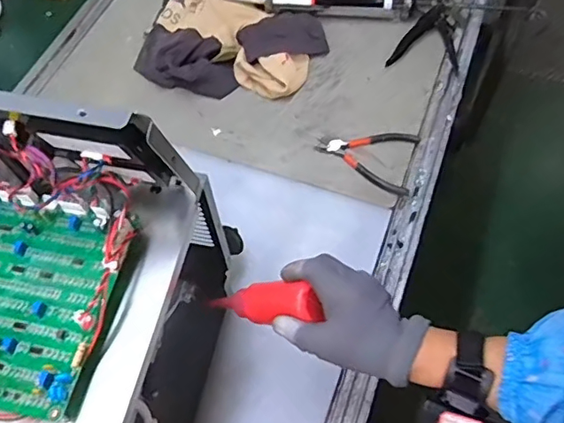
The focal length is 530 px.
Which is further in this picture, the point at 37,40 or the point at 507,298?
the point at 507,298

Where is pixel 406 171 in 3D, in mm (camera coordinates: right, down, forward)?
(182, -59, 765)

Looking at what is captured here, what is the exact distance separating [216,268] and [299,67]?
39.2cm

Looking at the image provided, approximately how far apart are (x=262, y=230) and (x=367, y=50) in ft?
1.24

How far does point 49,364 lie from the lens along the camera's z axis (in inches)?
14.40

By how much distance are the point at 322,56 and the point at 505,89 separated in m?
1.17

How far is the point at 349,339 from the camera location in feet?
1.51

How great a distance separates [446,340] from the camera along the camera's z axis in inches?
18.03

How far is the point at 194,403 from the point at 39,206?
30.0cm

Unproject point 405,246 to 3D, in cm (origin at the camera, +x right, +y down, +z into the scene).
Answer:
(16.8, 4.8, 71.7)

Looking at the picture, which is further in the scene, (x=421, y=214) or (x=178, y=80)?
(x=178, y=80)

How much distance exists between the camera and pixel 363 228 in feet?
2.36

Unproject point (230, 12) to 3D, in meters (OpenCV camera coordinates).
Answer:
(-0.087, -0.336, 0.890)

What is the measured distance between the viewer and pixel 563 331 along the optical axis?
0.41m

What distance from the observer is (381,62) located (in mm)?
867

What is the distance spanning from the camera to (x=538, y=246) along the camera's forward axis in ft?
5.08

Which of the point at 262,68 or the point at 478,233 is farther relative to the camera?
the point at 478,233

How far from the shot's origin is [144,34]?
90.7 centimetres

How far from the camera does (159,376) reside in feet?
1.92

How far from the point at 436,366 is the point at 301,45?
0.58m

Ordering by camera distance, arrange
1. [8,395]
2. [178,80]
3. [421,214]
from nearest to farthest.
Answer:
[8,395] < [421,214] < [178,80]

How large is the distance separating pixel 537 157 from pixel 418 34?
122.0 cm

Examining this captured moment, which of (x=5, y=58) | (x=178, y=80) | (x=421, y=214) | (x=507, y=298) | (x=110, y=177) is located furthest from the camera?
(x=507, y=298)
